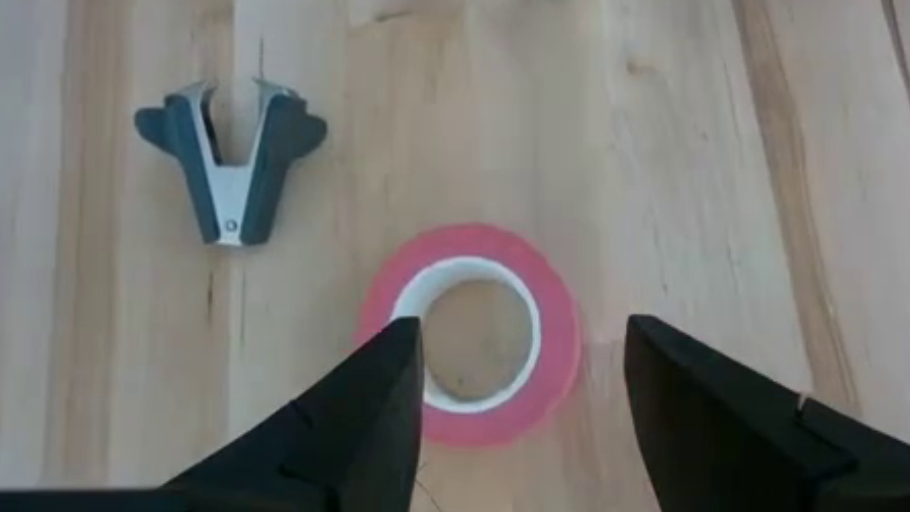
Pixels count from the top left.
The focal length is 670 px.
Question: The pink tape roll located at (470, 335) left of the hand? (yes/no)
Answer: Yes

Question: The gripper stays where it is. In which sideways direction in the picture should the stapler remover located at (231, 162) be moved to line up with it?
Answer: right

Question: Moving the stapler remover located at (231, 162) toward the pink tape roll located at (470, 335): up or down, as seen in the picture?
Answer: down

